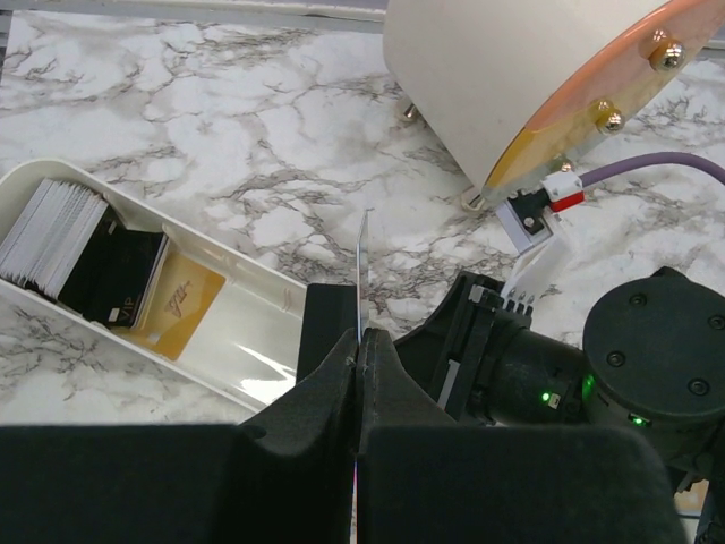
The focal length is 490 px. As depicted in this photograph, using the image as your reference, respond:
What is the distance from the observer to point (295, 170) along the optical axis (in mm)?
506

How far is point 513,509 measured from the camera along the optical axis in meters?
0.03

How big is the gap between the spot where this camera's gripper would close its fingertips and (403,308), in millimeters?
326

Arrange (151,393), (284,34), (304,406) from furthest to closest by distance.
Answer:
(284,34) → (151,393) → (304,406)

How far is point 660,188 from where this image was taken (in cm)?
56.3

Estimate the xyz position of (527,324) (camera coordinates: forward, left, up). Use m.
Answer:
(0.294, -0.101, -0.032)

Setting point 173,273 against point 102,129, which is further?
point 102,129

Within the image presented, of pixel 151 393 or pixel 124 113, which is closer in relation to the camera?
pixel 151 393

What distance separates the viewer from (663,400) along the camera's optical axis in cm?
16.1

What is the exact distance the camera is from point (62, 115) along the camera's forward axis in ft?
1.62

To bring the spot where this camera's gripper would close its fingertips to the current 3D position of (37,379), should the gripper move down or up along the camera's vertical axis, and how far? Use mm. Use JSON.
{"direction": "down", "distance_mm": 68}

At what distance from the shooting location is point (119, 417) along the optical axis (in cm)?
41.1

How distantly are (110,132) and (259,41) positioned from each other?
0.619 feet

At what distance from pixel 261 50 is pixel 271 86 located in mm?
49

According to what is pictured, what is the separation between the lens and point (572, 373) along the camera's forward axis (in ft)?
0.80

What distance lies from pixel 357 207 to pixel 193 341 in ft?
0.66

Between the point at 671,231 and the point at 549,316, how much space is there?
196 millimetres

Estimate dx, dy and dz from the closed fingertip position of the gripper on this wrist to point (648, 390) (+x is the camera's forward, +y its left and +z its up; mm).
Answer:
(15, -99, -21)

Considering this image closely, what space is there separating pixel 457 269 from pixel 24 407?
0.40 metres

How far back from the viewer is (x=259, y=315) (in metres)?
0.45

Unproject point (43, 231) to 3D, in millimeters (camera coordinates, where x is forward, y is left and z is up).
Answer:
(392, 247, 31)

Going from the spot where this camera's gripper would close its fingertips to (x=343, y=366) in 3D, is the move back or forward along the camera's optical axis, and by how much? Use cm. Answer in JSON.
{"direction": "back", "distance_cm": 4.0}

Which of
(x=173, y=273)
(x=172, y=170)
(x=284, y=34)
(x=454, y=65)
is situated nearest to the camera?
(x=454, y=65)

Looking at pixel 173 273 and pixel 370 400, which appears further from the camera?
pixel 173 273

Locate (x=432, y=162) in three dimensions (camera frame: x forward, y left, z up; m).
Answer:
(0.531, -0.076, 0.118)

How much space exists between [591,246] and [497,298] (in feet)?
1.06

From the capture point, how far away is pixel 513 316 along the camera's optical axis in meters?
0.28
